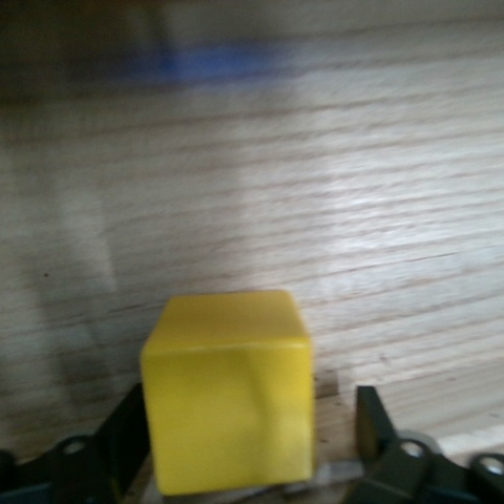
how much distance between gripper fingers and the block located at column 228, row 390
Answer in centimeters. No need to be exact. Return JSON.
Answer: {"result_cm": 5}
